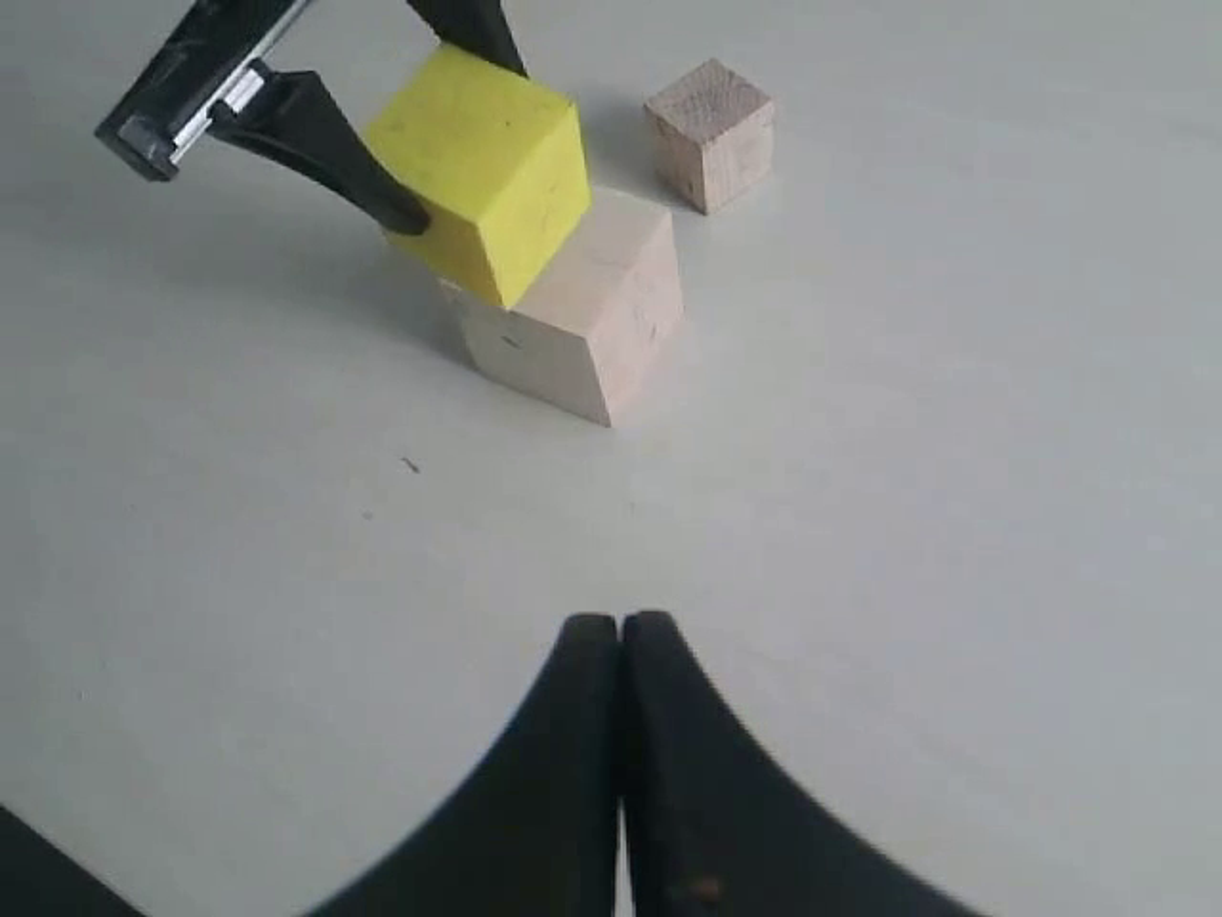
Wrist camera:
The small wood cube at (711, 119) has a width of 0.072 m.
In the depth comparison of the small wood cube at (711, 119) and the yellow cube at (485, 144), the closer one is the yellow cube.
The direct distance between the yellow cube at (485, 144) and the small wood cube at (711, 119) works out to 0.191 m.
